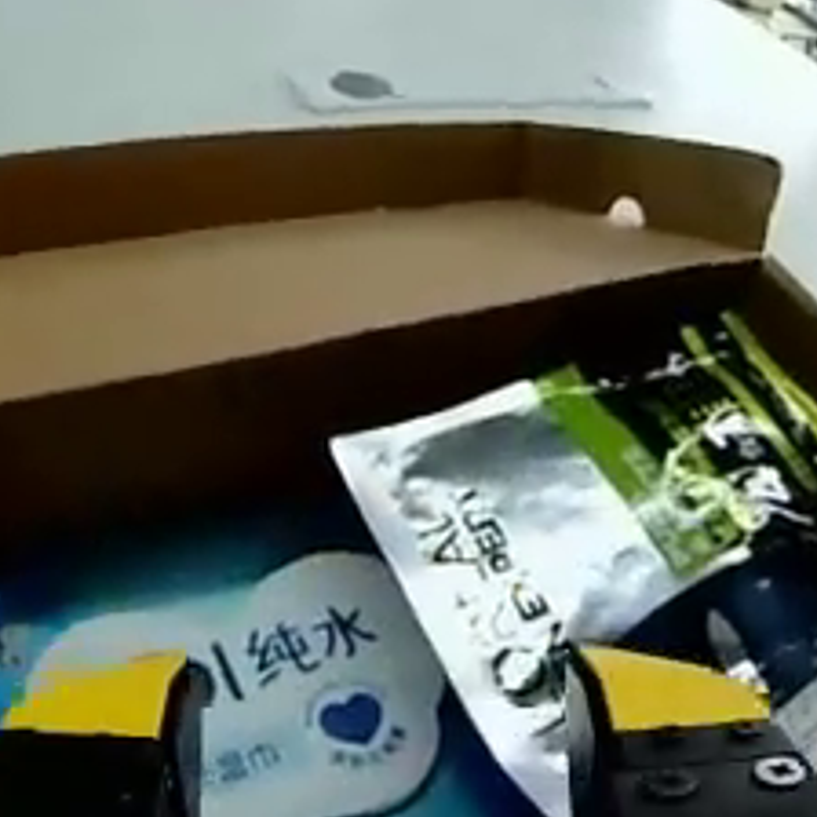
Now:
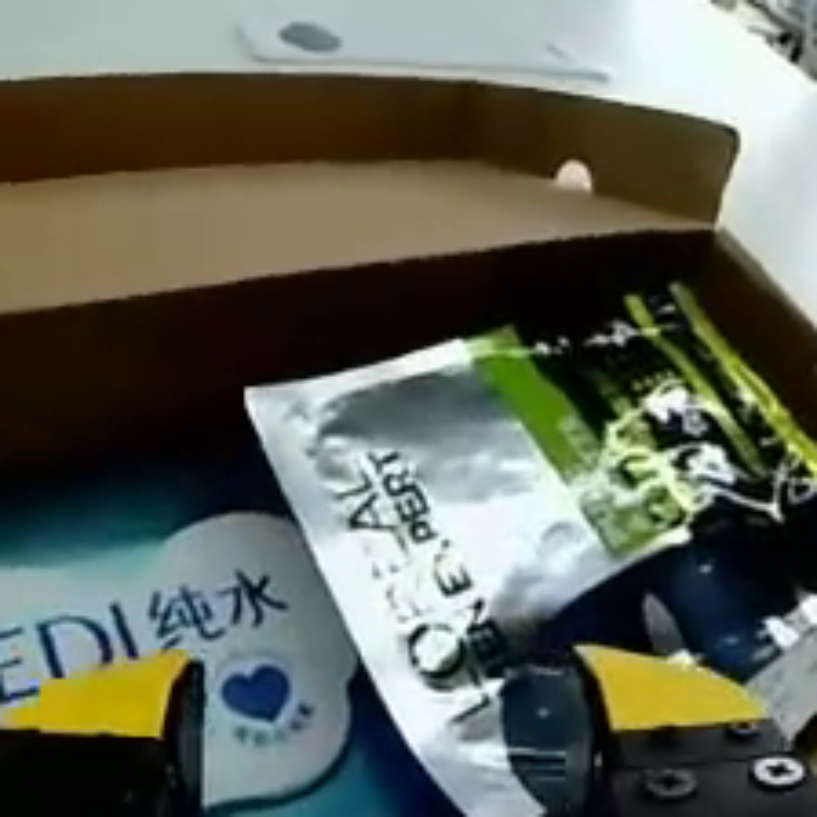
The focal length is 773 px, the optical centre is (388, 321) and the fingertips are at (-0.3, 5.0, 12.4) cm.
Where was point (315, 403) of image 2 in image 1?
[397, 448]
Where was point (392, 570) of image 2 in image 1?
[474, 600]
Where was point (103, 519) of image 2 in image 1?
[200, 565]
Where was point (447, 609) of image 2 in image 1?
[527, 633]
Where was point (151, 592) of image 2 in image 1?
[249, 630]
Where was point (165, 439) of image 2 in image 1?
[254, 488]
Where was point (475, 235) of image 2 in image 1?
[537, 281]
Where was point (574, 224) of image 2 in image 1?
[629, 263]
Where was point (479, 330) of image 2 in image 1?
[545, 370]
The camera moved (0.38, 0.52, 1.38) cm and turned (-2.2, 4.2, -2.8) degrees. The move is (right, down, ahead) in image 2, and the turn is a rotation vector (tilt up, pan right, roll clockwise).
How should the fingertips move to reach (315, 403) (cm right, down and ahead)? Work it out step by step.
Match in image 1: (397, 448)
Lens distortion: small
With the camera's turn undone = (397, 448) rotated by (2.2, -4.2, 2.8) degrees = (335, 417)
Disparity in x = 335 - 315 = 20 px
Pixels from centre = 335 - 388 = -53 px
Depth = (focal length * move right - pixels from centre * move ahead) / disparity = (773 * 0.38 - (-53) * 1.38) / 20 = (293.74 - (-73.14)) / 20 = 366.88 / 20 = 18.3 cm
Right of the camera = (x - centre x) * depth / focal length = (315 - 388) * 18.3 / 773 = -1.7 cm
Down from the camera = (y - centre y) * depth / focal length = (403 - 321) * 18.3 / 773 = 1.9 cm
From the fingertips = (right, down, depth) - fingertips = (-1.7, 1.9, 18.3) - (-0.3, 5.0, 12.4) = (-1.4, -3.1, 5.9) cm
Is that point where the fingertips would close? no
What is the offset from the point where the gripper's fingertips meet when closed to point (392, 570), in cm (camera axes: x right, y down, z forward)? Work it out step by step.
Match in image 1: (474, 600)
Lens distortion: too large to triangulate
Depth ≈ 15.9 cm
Right of the camera ≈ 0.1 cm
Down from the camera ≈ 5.3 cm
From the fingertips = (right, down, depth) - fingertips = (0.1, 5.3, 15.9) - (-0.3, 5.0, 12.4) = (0.4, 0.3, 3.5) cm
Is that point where the fingertips would close? no
